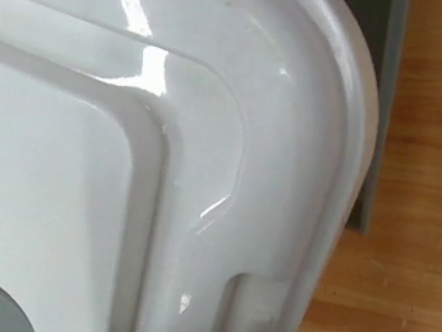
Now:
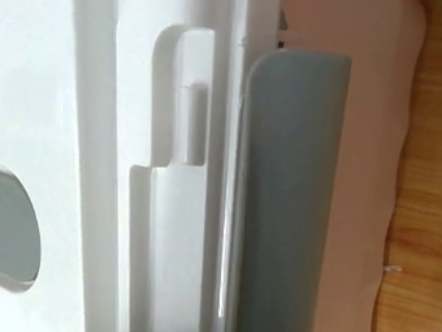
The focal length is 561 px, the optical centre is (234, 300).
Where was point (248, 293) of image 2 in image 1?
moved
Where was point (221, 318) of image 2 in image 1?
moved
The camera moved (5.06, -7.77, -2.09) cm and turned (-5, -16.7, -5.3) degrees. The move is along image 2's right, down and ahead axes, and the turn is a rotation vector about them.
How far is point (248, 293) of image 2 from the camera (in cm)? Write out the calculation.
In image 1: it moved, so can't triangulate
Depth by eye ≈ 12.2 cm
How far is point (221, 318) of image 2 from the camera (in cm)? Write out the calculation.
In image 1: it moved, so can't triangulate
Depth by eye ≈ 12.3 cm
